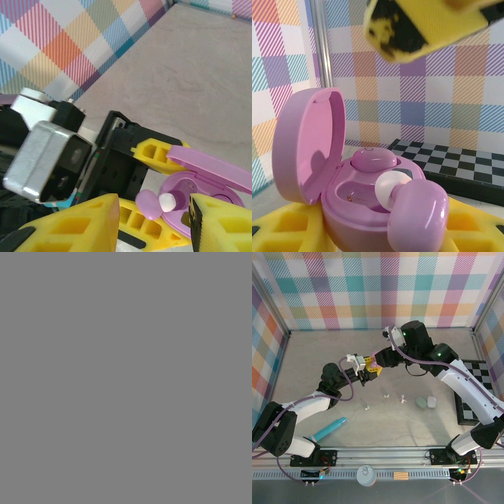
aim check on the purple earbud at (153, 202), tolerance 0.57 inches
Write 1 for yes and 0 for no. Answer: 0
Robot self-check: advance 0.79 inches in gripper direction; still short of the purple earbud at (153, 202)? Write 1 for yes and 0 for no. Answer: 1
